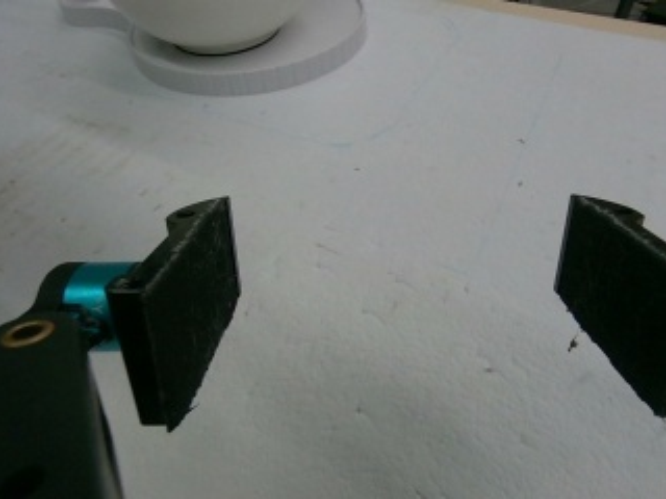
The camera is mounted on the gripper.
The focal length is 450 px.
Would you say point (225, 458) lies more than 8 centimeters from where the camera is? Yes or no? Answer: yes
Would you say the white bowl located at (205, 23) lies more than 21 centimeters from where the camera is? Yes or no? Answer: yes
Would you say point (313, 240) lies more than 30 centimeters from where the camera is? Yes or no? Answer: no
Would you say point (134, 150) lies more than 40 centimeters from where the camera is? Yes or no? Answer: no
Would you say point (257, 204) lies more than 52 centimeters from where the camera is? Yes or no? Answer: no
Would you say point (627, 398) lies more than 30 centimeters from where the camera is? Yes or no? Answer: no
